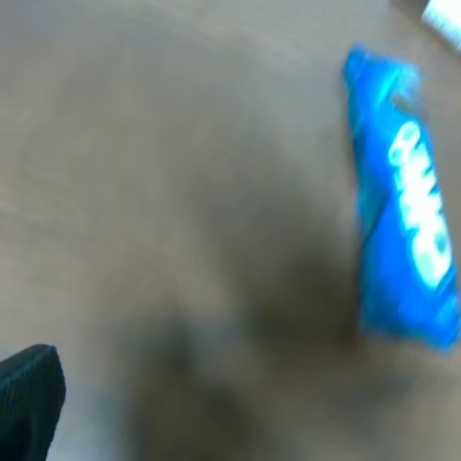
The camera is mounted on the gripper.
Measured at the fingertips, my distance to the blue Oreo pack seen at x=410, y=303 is 13 cm.
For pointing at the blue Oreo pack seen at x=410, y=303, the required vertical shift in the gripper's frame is down.
